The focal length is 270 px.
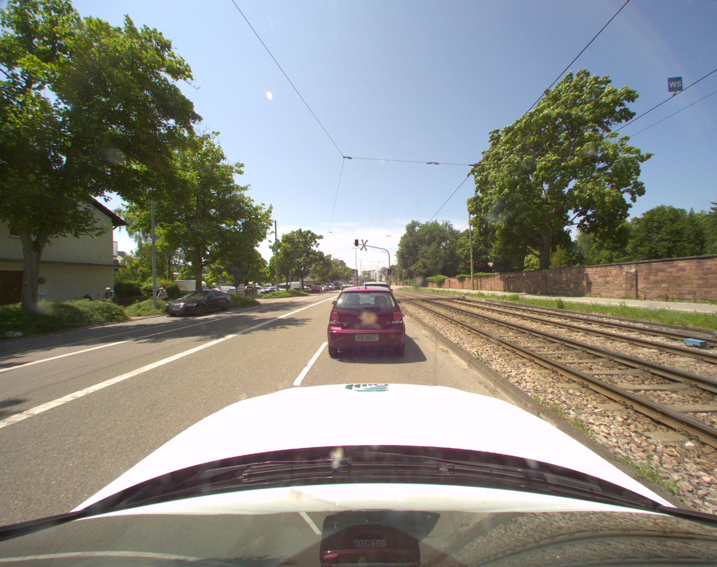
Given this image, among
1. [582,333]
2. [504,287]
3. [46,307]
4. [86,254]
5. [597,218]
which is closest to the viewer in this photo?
[582,333]

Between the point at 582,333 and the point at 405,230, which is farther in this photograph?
the point at 405,230

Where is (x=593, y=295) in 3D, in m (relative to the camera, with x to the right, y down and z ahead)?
(14.91, 0.88, 17.41)

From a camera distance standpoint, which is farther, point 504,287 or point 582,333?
point 504,287

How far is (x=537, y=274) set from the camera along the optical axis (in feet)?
75.9

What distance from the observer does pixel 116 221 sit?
20436 mm

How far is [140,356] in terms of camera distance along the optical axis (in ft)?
19.5

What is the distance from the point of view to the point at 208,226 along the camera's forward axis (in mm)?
18009

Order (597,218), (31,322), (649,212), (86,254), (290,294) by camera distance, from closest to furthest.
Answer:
(31,322) < (86,254) < (597,218) < (290,294) < (649,212)

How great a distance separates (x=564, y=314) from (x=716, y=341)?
545cm

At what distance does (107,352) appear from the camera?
6.60 metres

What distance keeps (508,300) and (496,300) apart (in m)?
1.15

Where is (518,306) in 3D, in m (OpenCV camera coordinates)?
(8.89, 1.40, 15.40)

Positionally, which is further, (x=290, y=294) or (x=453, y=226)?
(x=453, y=226)

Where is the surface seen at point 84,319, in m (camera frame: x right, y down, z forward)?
(-11.90, 1.56, 11.42)

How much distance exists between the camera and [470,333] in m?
8.13

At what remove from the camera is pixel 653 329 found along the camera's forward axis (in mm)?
7336

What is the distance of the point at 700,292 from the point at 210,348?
63.1 feet

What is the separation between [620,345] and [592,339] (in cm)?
73

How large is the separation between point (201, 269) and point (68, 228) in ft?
32.2

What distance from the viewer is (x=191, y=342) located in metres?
7.29

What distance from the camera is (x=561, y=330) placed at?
8224 mm

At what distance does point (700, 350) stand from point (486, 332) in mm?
4096
